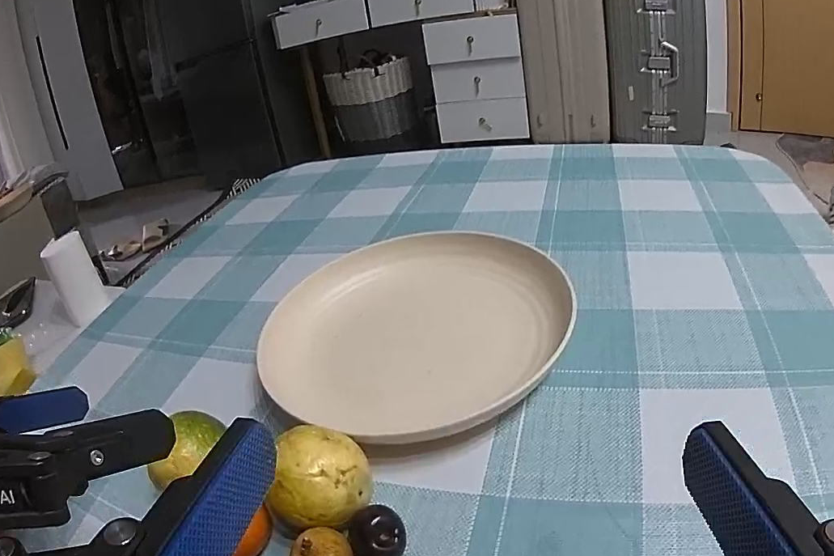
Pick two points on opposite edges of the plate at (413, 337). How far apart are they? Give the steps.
Real size ≈ 20.2 cm
Edges: (260, 379), (574, 296)
Size in the image = √((574 - 260)² + (379 - 296)²) = 325 px
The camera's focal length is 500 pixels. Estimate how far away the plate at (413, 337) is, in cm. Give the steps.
Distance = focal length × real size / size in the image = 500 × 20.2 / 325 = 31.1 cm
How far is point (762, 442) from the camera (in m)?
0.220
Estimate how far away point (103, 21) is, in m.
2.078
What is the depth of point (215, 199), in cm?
231.3
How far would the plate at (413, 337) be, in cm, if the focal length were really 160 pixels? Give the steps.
Distance = focal length × real size / size in the image = 160 × 20.2 / 325 = 9.9 cm
